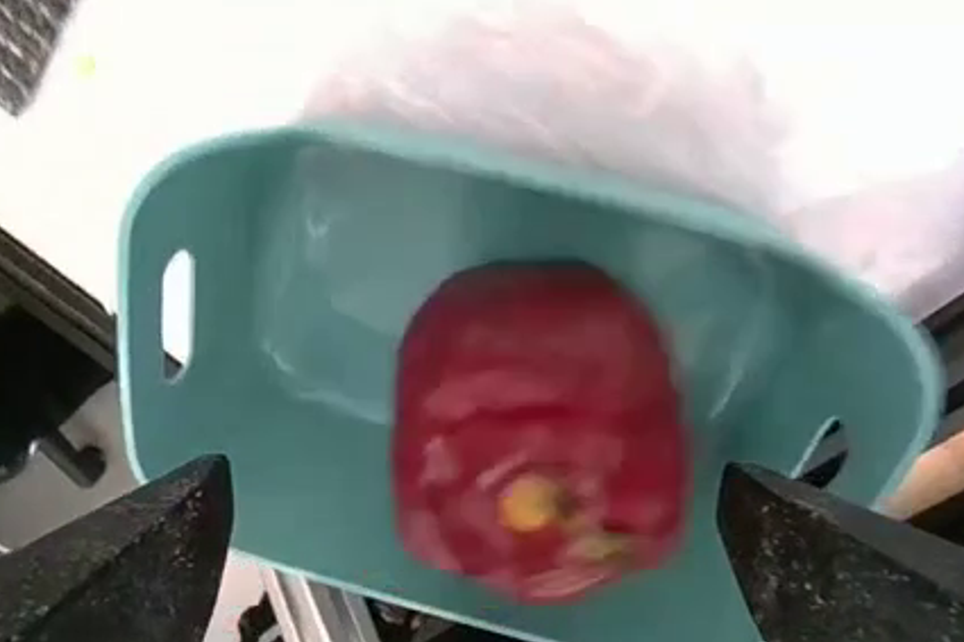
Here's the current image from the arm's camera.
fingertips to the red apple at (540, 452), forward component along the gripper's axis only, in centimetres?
4.2 centimetres
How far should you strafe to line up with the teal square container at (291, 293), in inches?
left by 1.8 inches
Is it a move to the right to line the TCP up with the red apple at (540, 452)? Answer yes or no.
yes
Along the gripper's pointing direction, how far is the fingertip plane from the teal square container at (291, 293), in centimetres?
11.9 centimetres
